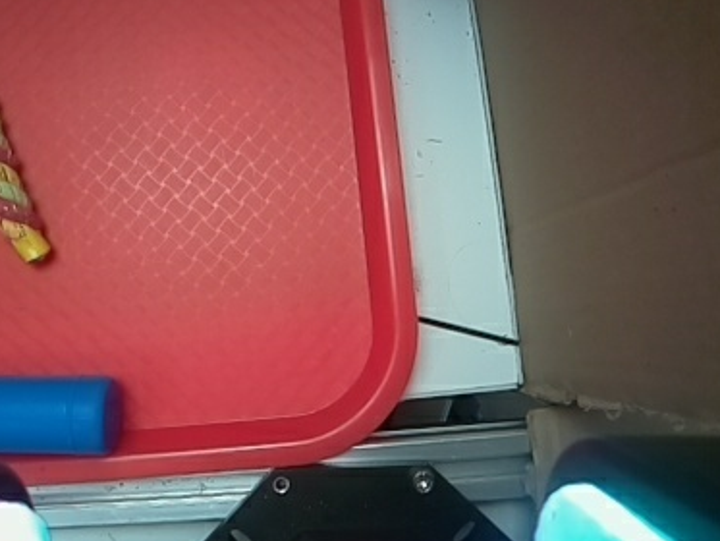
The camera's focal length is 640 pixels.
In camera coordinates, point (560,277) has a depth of 9.5 in.
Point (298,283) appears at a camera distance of 11.1 in.
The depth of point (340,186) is 11.3 in.
